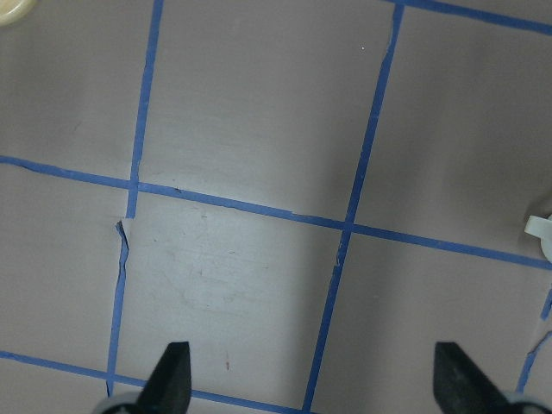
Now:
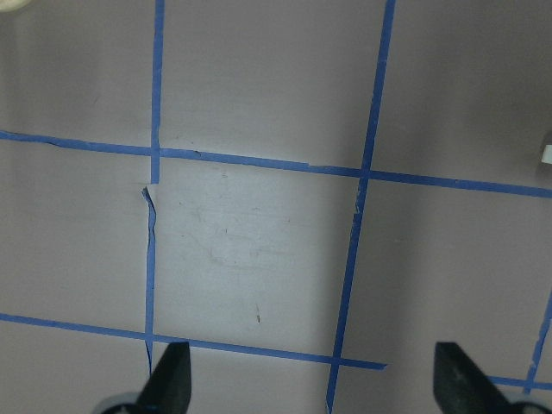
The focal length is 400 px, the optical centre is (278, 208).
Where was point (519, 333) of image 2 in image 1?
hidden
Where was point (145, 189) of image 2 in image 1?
[119, 223]
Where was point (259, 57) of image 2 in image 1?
[250, 100]
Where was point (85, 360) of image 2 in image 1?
[39, 395]
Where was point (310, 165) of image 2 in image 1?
[293, 213]
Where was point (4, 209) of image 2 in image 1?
out of view
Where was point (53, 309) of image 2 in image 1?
[9, 339]
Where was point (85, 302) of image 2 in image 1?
[45, 335]
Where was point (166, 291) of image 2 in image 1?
[132, 330]
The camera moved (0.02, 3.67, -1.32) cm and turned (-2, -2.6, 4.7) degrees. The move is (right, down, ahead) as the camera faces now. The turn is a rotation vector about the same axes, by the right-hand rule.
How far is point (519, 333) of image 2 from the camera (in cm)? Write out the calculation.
Match in image 1: hidden, so can't triangulate
Estimated depth ≈ 48.0 cm
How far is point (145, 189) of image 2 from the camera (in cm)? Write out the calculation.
Match in image 1: (119, 223)
Lens distortion: small
Corrected for the turn = (119, 223) rotated by (2, 2.6, -4.7) degrees = (141, 221)
Parallax in y = 221 - 189 = 32 px
Pixels from centre = 221 - 208 = 13 px
Depth = (focal length * move down - pixels from centre * move ahead) / parallax = (400 * 3.67 - 13 * (-1.32)) / 32 = (1468 - (-17.16)) / 32 = 1485.16 / 32 = 46.4 cm
